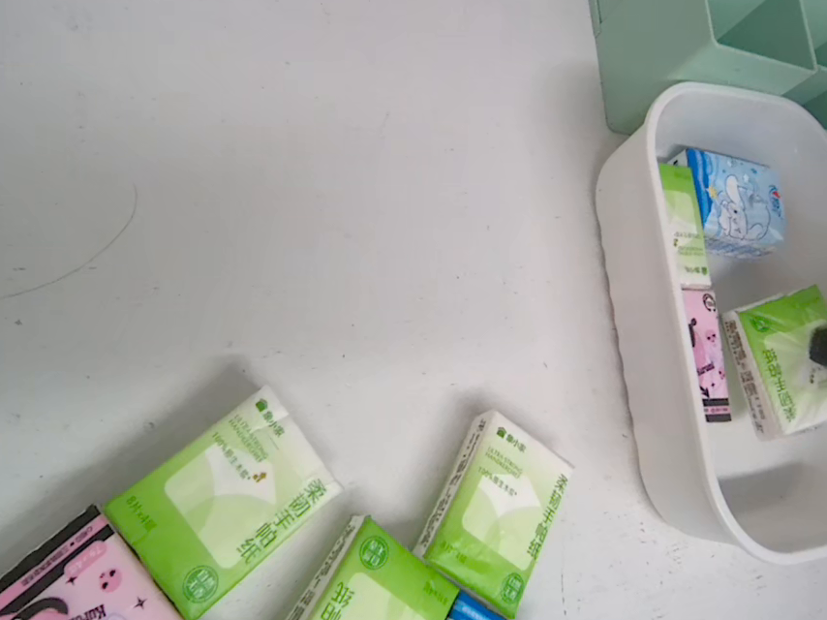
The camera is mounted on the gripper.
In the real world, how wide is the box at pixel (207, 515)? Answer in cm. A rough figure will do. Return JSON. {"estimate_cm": 5}
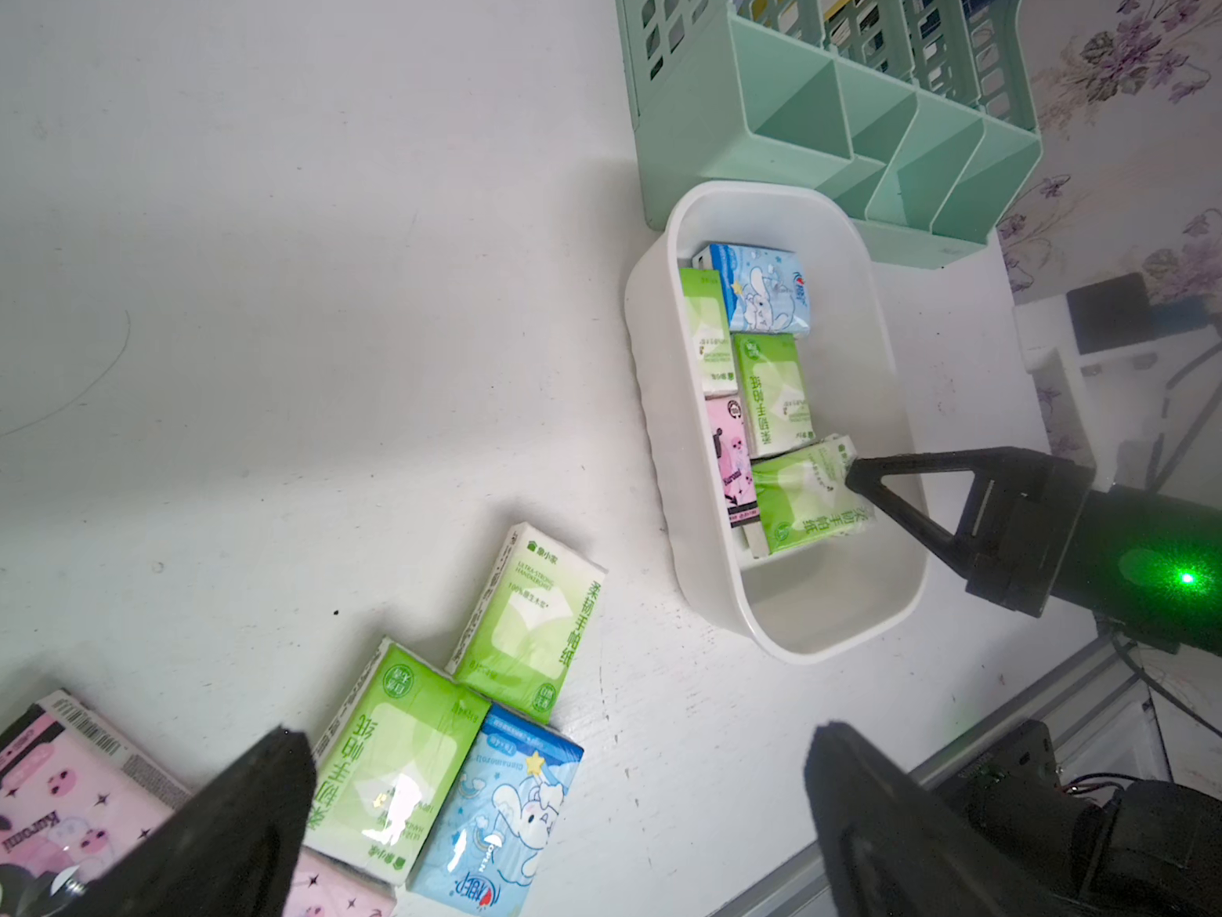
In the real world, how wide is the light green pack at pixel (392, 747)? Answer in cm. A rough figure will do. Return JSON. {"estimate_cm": 6}
